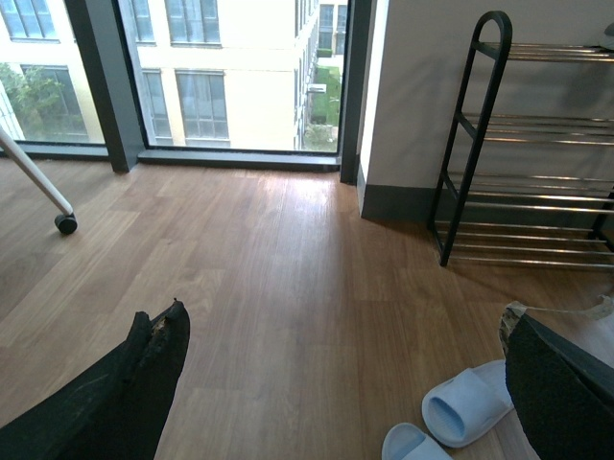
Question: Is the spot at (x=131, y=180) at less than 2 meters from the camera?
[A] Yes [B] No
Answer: [A] Yes

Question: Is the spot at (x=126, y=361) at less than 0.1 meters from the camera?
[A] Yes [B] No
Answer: [A] Yes

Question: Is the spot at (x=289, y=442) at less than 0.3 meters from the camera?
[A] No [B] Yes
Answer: [A] No

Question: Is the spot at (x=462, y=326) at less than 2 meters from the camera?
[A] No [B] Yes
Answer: [B] Yes

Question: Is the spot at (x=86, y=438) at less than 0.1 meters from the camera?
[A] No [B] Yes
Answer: [B] Yes

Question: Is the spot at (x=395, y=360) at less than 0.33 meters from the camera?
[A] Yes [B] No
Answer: [B] No

